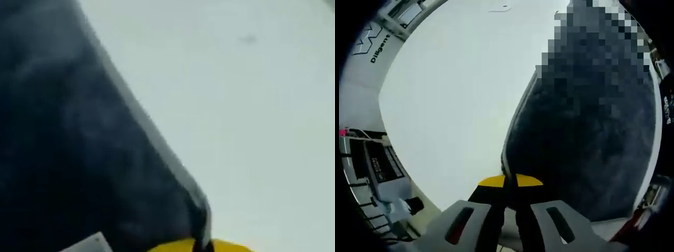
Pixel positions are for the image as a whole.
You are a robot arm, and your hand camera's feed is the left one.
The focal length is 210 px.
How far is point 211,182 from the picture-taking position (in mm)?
133

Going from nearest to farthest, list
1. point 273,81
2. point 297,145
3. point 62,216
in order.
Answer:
point 62,216, point 297,145, point 273,81

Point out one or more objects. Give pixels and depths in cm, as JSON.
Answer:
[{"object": "bare tabletop", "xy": [293, 124], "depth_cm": 17.3}, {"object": "towel", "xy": [12, 154], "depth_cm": 11.0}]

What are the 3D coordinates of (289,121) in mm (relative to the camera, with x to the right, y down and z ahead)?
(111, -6, 173)

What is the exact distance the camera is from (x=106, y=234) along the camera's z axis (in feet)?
0.339

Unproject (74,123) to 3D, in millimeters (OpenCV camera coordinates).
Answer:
(-60, -3, 128)

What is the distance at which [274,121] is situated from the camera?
0.168 meters

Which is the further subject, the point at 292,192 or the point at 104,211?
the point at 292,192

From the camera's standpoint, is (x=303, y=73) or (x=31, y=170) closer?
(x=31, y=170)

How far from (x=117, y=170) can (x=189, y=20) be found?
0.563 ft

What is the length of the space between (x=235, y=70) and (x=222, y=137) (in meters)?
0.074

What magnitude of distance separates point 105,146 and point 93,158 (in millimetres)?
11

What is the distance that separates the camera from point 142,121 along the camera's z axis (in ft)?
0.466

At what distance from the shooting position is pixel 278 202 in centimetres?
13.5

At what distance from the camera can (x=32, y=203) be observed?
0.102 m

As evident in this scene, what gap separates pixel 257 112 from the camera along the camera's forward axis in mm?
168

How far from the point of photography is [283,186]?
0.142 metres

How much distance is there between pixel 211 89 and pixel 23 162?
14.8 centimetres
